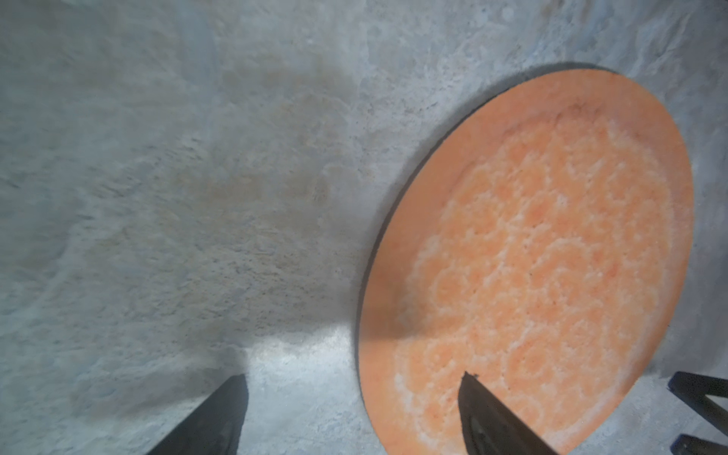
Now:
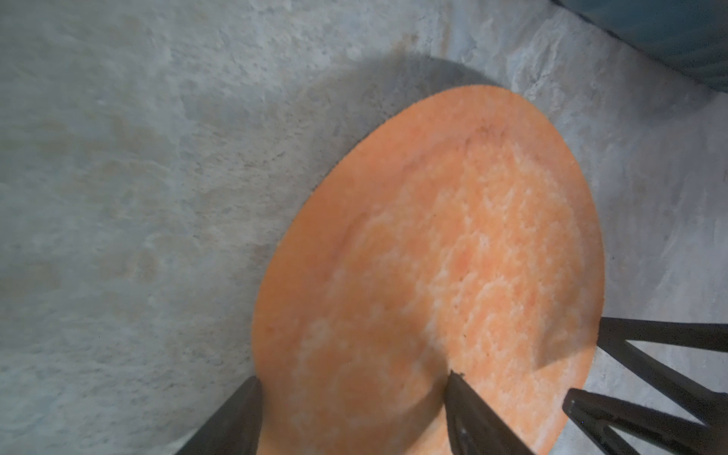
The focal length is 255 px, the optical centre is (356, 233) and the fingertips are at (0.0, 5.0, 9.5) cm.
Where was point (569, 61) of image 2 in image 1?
[695, 38]
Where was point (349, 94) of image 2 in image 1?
[497, 53]
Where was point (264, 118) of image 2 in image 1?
[426, 68]
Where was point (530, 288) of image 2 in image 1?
[612, 259]
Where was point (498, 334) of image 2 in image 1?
[569, 290]
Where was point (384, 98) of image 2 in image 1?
[524, 59]
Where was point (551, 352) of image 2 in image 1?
[624, 326]
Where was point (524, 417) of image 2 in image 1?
[587, 380]
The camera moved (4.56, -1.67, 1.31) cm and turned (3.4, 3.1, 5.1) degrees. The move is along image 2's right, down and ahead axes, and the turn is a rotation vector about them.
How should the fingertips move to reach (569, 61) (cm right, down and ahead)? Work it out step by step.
Same point in image 1: (695, 38)
Lens distortion: small
Corrected for the turn = (695, 38) rotated by (-3.4, -3.1, -5.1) degrees = (631, 47)
Shift in x = 631 − 569 = 62 px
Pixels from centre = 631 − 356 = 275 px
Depth = (focal length × move right − pixels from centre × move ahead) ÷ shift = (255 × 4.56 − 275 × 1.31) ÷ 62 = (1162.8 − 360.25) ÷ 62 = 802.55 ÷ 62 = 12.9 cm
Right of the camera ≈ 10.8 cm
Down from the camera ≈ -8.2 cm
Offset = (right, down, depth) − fingertips = (10.8, -8.2, 12.9) − (0.0, 5.0, 9.5) = (10.8, -13.2, 3.4) cm
Between the fingers? no
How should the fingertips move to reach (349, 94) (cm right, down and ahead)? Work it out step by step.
Same point in image 1: (497, 53)
Lens distortion: small
Corrected for the turn = (497, 53) rotated by (-3.4, -3.1, -5.1) degrees = (460, 69)
Shift in x = 460 − 349 = 111 px
Pixels from centre = 460 − 356 = 104 px
Depth = (focal length × move right − pixels from centre × move ahead) ÷ shift = (255 × 4.56 − 104 × 1.31) ÷ 111 = (1162.8 − 136.24) ÷ 111 = 1026.56 ÷ 111 = 9.2 cm
Right of the camera ≈ -0.3 cm
Down from the camera ≈ -4.7 cm
Offset = (right, down, depth) − fingertips = (-0.3, -4.7, 9.2) − (0.0, 5.0, 9.5) = (-0.3, -9.7, -0.3) cm
Between the fingers? no
